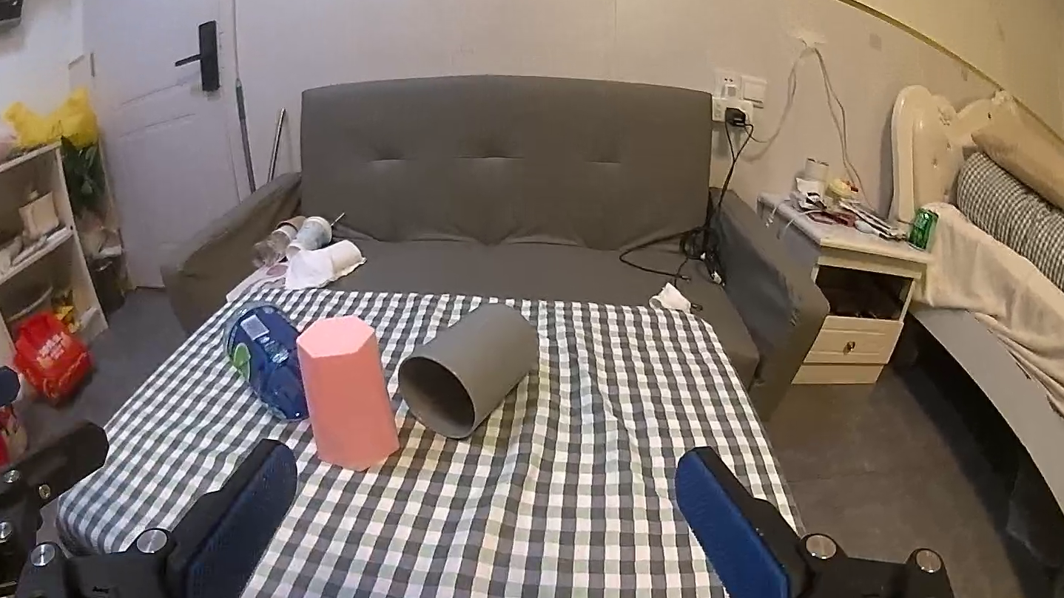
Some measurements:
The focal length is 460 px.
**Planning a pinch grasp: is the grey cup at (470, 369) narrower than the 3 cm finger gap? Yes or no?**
no

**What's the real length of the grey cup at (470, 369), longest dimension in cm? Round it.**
12 cm

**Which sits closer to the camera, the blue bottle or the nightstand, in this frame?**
the blue bottle

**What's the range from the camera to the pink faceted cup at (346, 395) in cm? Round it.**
28 cm

